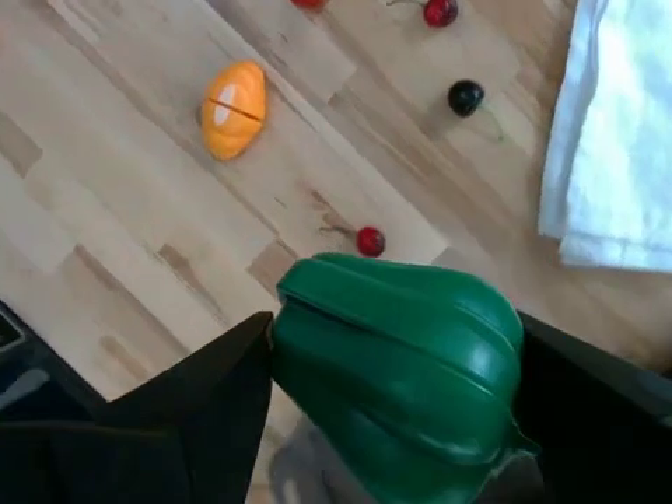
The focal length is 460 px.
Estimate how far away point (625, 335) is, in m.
0.355
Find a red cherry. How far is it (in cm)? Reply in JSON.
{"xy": [371, 238], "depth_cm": 34.3}
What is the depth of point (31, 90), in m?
0.368
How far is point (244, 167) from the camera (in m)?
0.361
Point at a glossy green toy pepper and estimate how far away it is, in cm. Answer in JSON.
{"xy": [399, 333], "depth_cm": 8.3}
